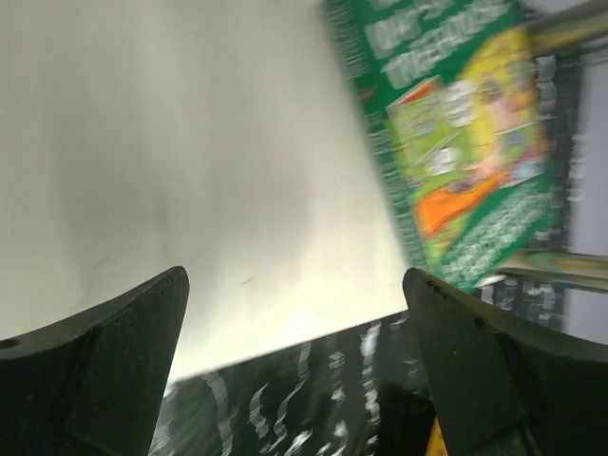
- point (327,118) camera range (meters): 0.204
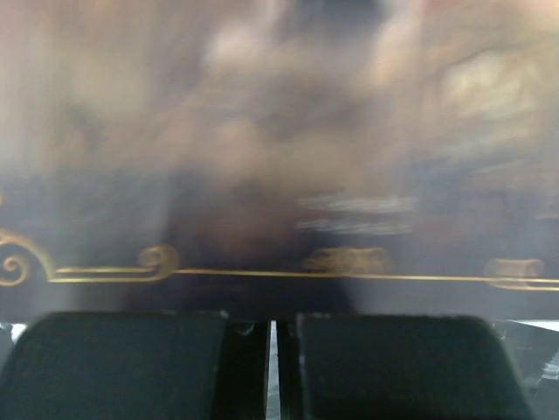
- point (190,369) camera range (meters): 0.031
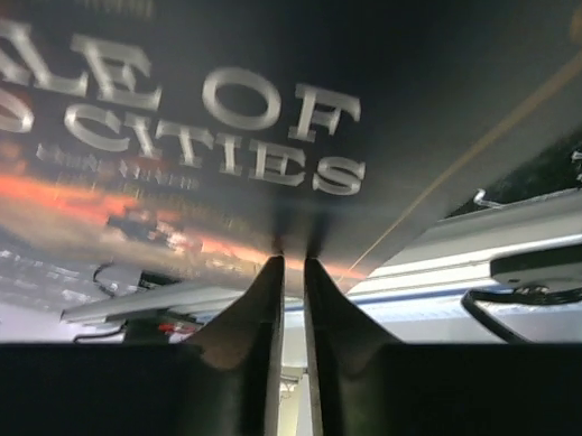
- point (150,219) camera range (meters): 0.138
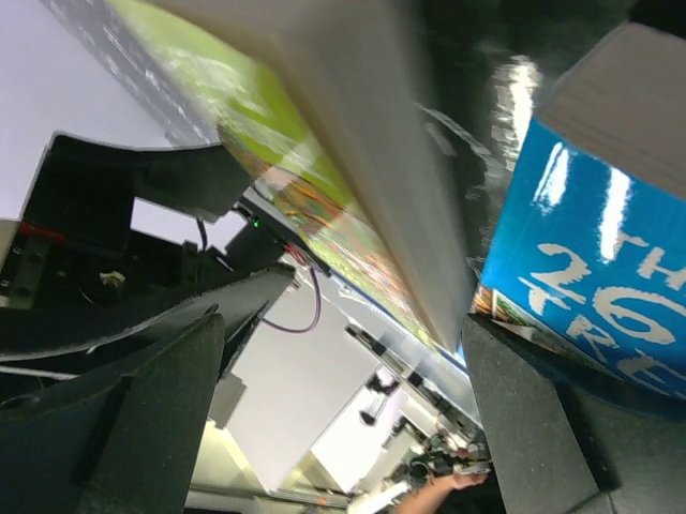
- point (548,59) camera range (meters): 0.064
